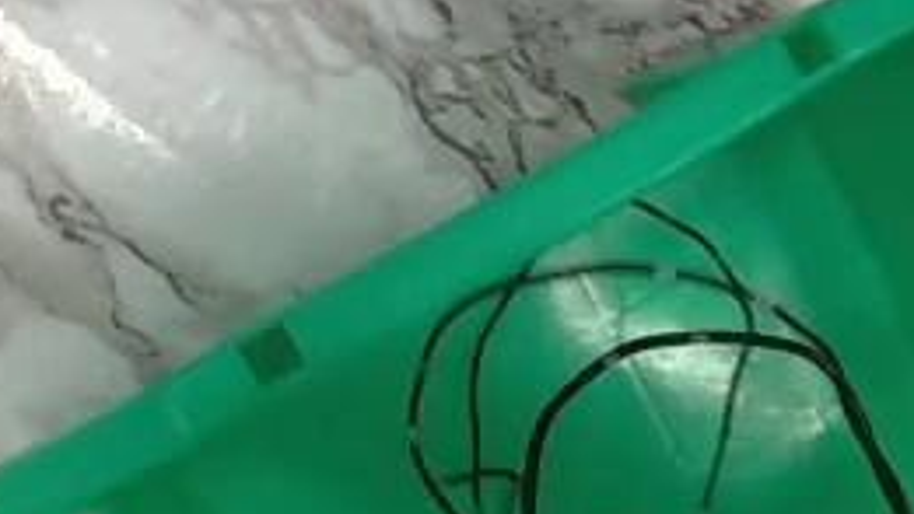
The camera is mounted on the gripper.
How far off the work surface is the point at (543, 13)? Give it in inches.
About 0.0 inches.
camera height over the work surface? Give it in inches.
About 10.6 inches.
